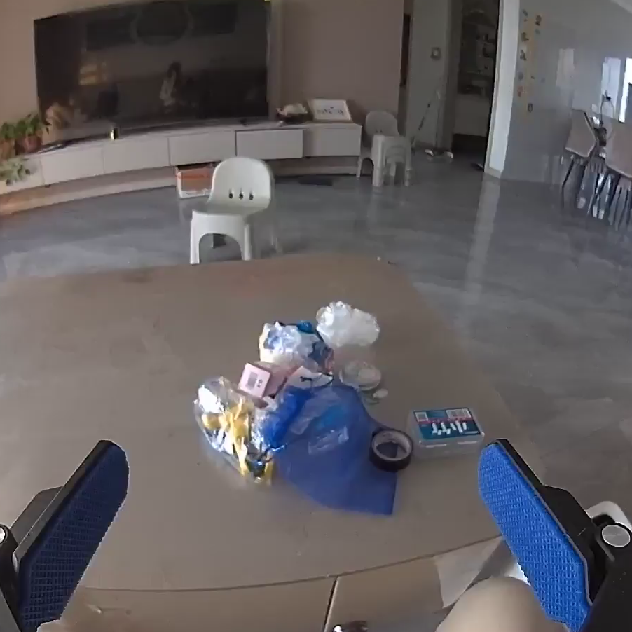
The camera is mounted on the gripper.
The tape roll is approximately 4.8 centimetres in width.
